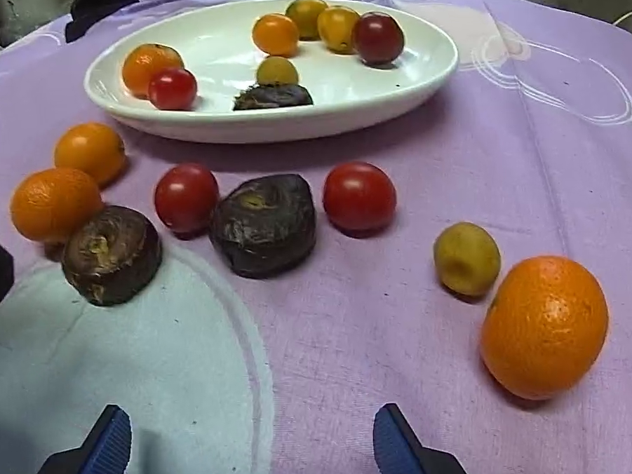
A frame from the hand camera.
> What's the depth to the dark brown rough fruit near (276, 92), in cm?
Estimated at 20.2 centimeters.
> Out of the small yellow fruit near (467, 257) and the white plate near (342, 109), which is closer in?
Going with the small yellow fruit.
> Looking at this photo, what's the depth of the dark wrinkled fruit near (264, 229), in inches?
The camera is 6.3 inches from the dark wrinkled fruit near (264, 229).
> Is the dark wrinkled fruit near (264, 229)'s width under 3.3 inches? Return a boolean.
True
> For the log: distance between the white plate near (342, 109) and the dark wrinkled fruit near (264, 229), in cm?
It's about 7.3 centimeters.
